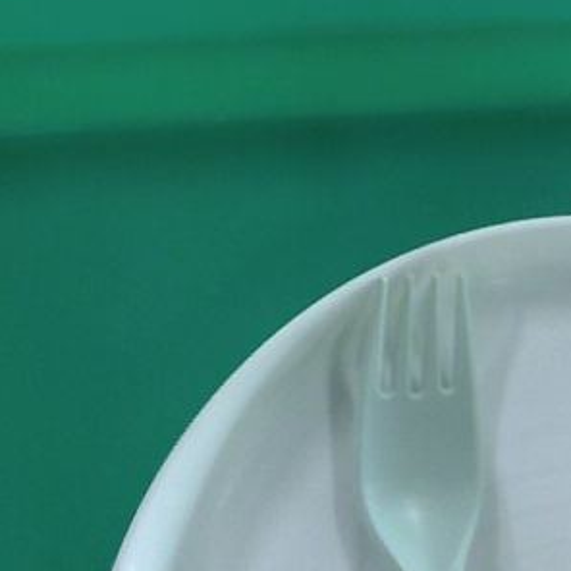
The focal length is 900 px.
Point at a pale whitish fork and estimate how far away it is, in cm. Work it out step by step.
Position in the image: (421, 467)
Edges: (361, 445), (479, 445)
Apparent size = 479 − 361 = 118 px
Actual size ≈ 2.3 cm
Distance from the camera = focal length × actual size ÷ apparent size = 900 × 2.3 ÷ 118 = 17.5 cm
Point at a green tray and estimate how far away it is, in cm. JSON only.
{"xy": [45, 197], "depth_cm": 18.7}
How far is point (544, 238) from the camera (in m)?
0.173
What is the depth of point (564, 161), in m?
0.189
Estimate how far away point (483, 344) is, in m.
0.175
